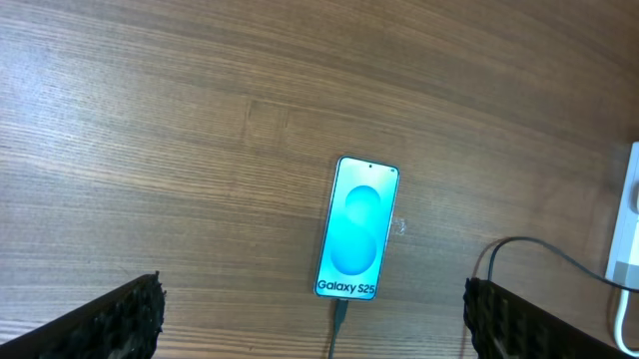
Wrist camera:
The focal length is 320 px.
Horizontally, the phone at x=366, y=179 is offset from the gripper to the right.
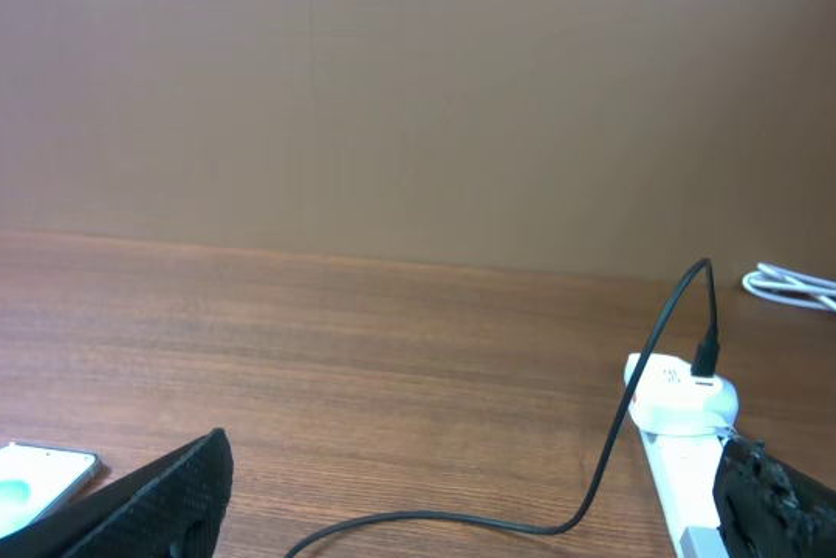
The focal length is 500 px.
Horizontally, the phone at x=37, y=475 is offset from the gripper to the left.
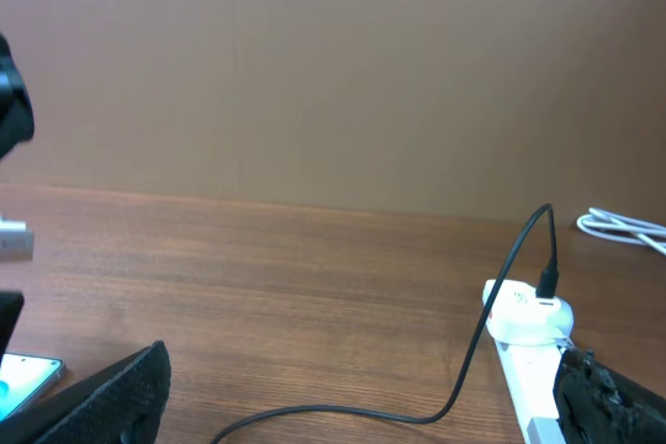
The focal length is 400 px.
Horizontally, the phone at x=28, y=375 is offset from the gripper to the left.
